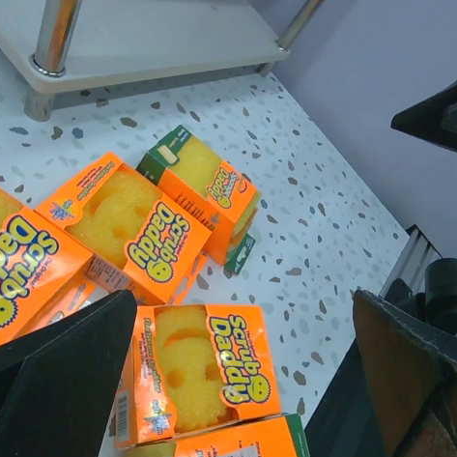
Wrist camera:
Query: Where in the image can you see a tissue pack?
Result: I don't see any tissue pack in this image.
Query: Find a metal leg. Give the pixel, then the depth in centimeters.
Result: (52, 40), 32.5 centimeters
